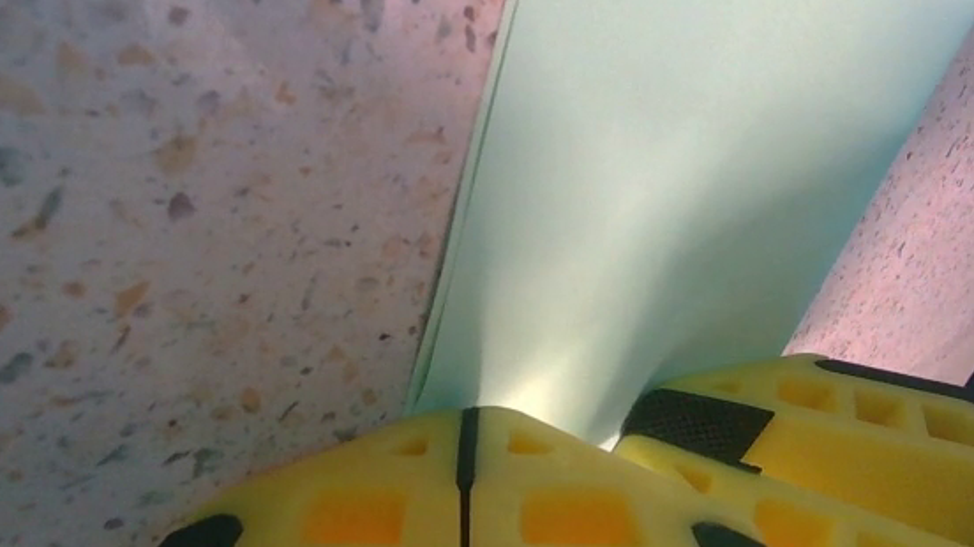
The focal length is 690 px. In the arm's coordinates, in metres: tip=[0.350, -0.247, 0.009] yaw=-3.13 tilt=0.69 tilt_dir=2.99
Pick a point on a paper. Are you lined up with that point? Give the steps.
Paper: at (740, 13)
Going straight down, the gripper lands at: (457, 434)
Error right in the picture ≈ 0.046 m
Error up in the picture ≈ 0.049 m
Picture right, in the arm's axes = (cos(yaw), sin(yaw)) = (cos(-3.13), sin(-3.13)) = (-1.000, -0.012)
Picture up, in the arm's axes = (-sin(yaw), cos(yaw)) = (0.012, -1.000)
Move = error right · picture right + error up · picture up = 0.046 · (-1.000, -0.012) + 0.049 · (0.012, -1.000) = (-0.045, -0.050) m
Target = tip + move = (0.350, -0.247) + (-0.045, -0.050) = (0.305, -0.297) m
Distance to move = √((-0.045)² + (-0.050)²) = 0.067 m
Lined up (within 0.02 m)? 0.067 ≥ 0.02, so no
